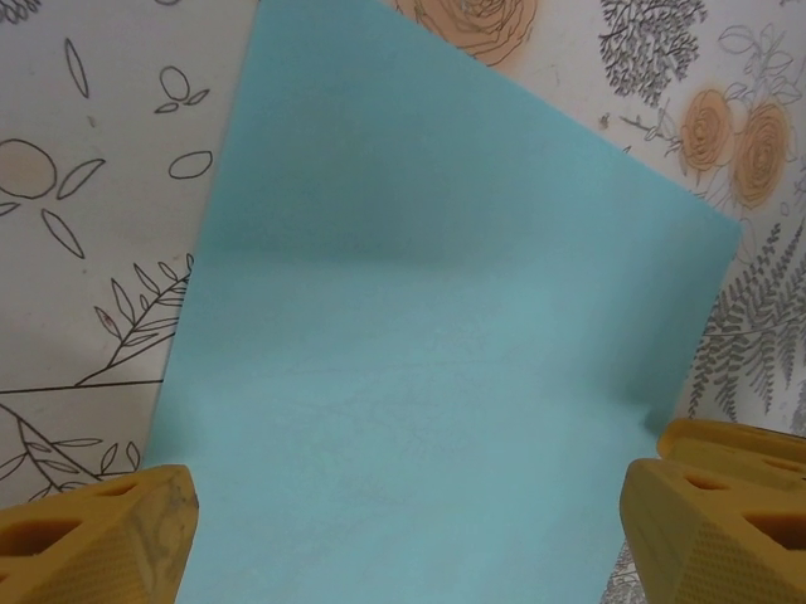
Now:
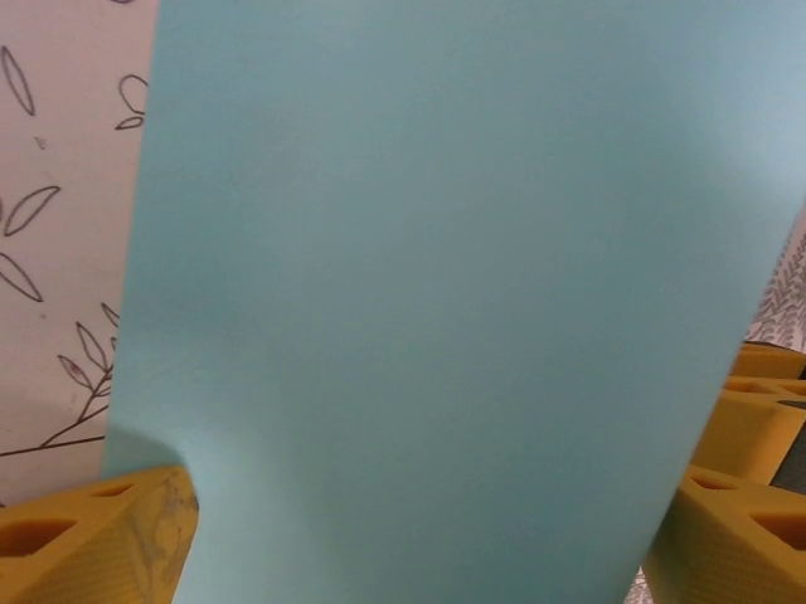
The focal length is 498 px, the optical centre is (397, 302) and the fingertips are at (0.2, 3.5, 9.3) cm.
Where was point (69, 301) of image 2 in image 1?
[107, 259]
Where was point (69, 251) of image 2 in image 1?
[110, 215]
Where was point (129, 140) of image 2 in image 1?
[165, 123]
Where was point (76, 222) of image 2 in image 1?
[116, 191]
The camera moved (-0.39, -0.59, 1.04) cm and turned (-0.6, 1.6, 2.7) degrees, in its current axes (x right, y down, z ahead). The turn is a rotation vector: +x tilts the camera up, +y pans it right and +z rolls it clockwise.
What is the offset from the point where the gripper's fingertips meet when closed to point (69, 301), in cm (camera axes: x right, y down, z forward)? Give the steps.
Match in image 1: (107, 259)
Lens distortion: small
Without the rotation = (107, 259) rotated by (0.6, -1.6, -2.7) degrees = (86, 267)
Shift in y = 267 - 301 = -34 px
Pixels from centre = 267 - 302 = -35 px
Depth = (focal length * move down - pixels from centre * move ahead) / shift = (498 * (-0.59) - (-35) * 1.04) / (-34) = (-293.82 - (-36.4)) / (-34) = -257.42 / (-34) = 7.6 cm
Right of the camera = (x - centre x) * depth / focal length = (69 - 397) * 7.6 / 498 = -5.0 cm
Down from the camera = (y - centre y) * depth / focal length = (301 - 302) * 7.6 / 498 = 0.0 cm
Offset = (right, down, depth) - fingertips = (-5.0, 0.0, 7.6) - (0.2, 3.5, 9.3) = (-5.2, -3.5, -1.7) cm
If I closed now, would that point be between the fingertips? no
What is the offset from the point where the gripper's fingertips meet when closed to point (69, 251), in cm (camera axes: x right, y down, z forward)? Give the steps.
Match in image 1: (110, 215)
Lens distortion: small
Without the rotation = (110, 215) rotated by (0.6, -1.6, -2.7) degrees = (87, 222)
Shift in y = 222 - 251 = -29 px
Pixels from centre = 222 - 302 = -80 px
Depth = (focal length * move down - pixels from centre * move ahead) / shift = (498 * (-0.59) - (-80) * 1.04) / (-29) = (-293.82 - (-83.2)) / (-29) = -210.62 / (-29) = 7.3 cm
Right of the camera = (x - centre x) * depth / focal length = (69 - 397) * 7.3 / 498 = -4.8 cm
Down from the camera = (y - centre y) * depth / focal length = (251 - 302) * 7.3 / 498 = -0.7 cm
Offset = (right, down, depth) - fingertips = (-4.8, -0.7, 7.3) - (0.2, 3.5, 9.3) = (-5.0, -4.2, -2.0) cm
If I closed now, would that point be between the fingertips? no
